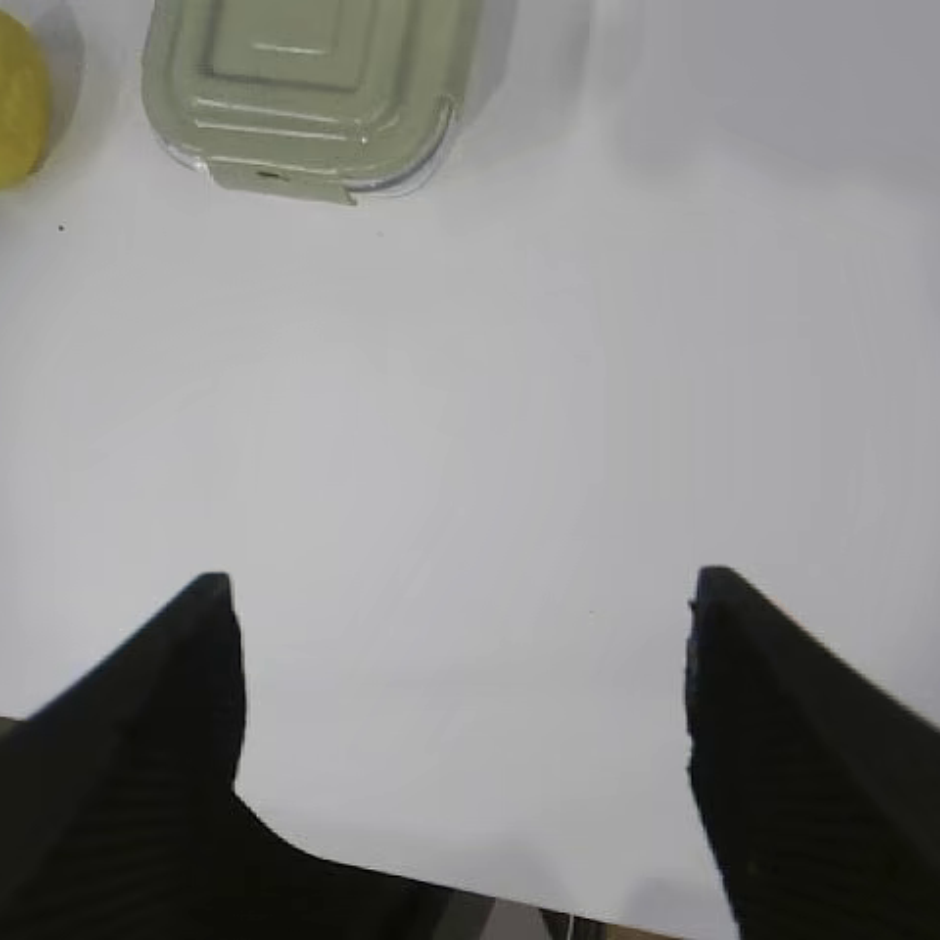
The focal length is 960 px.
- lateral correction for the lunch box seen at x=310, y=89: left
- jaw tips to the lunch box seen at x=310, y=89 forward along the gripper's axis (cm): 21.6
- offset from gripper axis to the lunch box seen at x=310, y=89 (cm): left 4.1, up 4.7
